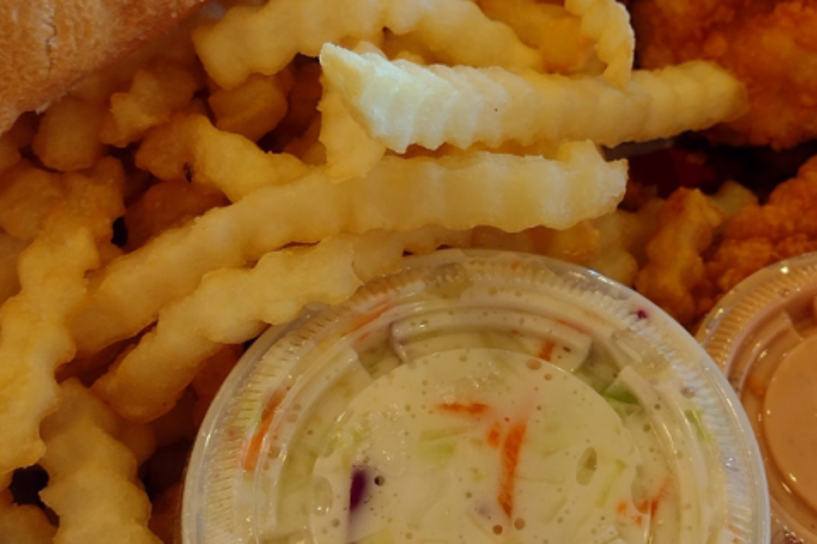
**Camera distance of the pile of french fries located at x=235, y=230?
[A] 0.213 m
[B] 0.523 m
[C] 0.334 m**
A

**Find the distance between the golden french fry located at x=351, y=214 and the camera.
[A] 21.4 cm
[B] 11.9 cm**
A

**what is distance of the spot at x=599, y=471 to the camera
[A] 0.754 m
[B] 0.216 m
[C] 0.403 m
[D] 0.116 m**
B

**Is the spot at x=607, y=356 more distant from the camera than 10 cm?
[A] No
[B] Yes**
B

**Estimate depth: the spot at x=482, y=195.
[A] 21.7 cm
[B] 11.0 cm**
A

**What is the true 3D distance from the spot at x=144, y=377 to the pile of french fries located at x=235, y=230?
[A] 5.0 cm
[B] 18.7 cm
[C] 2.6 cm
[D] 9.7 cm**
C

